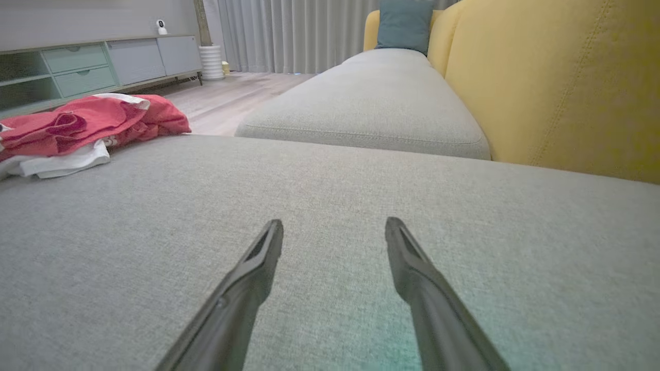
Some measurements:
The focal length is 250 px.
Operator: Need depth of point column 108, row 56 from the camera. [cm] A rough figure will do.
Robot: That's 181 centimeters.
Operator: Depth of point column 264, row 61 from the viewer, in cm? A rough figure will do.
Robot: 351 centimeters or so.
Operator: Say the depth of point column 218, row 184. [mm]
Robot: Roughly 235 millimeters.
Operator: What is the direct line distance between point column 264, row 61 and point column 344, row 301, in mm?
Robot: Roughly 4064 millimeters.
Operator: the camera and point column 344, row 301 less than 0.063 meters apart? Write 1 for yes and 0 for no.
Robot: 0
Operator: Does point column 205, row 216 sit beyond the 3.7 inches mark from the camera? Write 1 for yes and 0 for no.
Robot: 1
